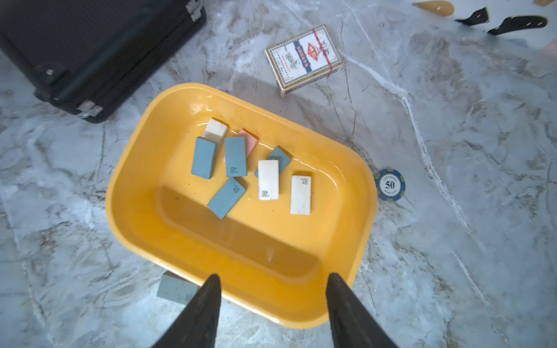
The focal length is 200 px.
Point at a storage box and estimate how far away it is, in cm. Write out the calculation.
Pixel: (135, 181)
Edges: (127, 146), (361, 258)
Apparent size = √((361 − 127)² + (258 − 146)²) = 259 px
Actual size ≈ 24.2 cm
Distance from the camera = focal length × actual size ÷ apparent size = 200 × 24.2 ÷ 259 = 18.7 cm
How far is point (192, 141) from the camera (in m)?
0.254
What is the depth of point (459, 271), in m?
0.239
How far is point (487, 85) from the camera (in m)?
0.269
